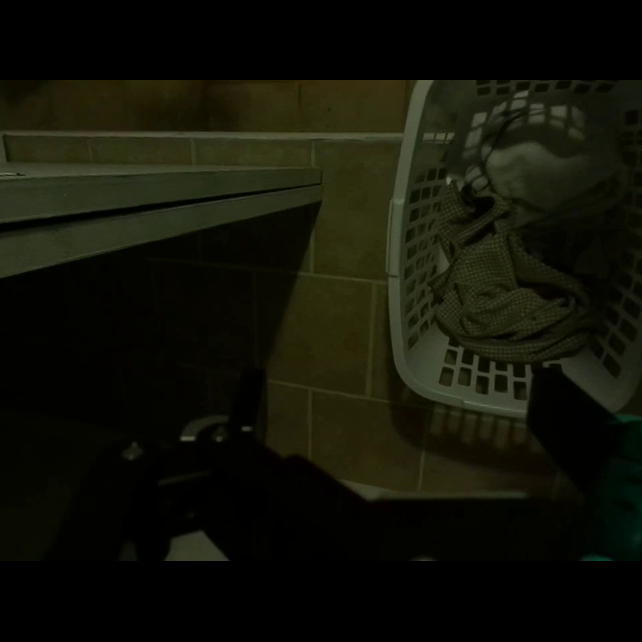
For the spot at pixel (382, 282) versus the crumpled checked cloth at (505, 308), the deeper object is the spot at pixel (382, 282).
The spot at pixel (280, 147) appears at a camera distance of 1.155 m.
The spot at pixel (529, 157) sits 0.907 m from the camera.
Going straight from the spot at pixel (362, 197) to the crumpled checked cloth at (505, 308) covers 0.401 m.
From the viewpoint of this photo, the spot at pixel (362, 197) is 1.131 m away.
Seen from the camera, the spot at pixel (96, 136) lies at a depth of 1.318 m.
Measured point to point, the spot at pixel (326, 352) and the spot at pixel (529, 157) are 0.663 m apart.
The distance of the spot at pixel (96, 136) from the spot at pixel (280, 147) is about 0.546 m.
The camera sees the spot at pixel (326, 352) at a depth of 1.307 m.
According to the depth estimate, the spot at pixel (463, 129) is 1.002 m from the camera.
